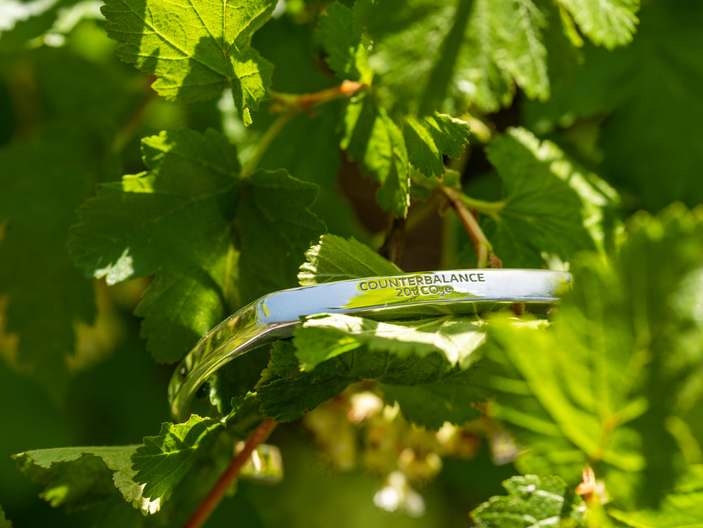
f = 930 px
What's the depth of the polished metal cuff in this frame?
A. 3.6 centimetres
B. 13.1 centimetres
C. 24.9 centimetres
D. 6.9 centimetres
B
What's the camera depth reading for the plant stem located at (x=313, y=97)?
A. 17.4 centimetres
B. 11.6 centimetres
A
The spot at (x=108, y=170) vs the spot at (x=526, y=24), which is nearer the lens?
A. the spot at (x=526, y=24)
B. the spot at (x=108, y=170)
A
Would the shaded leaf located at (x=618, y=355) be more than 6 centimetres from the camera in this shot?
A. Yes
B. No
A
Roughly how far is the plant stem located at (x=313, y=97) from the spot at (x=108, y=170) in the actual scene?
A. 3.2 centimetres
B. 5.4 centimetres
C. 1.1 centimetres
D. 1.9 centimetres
B
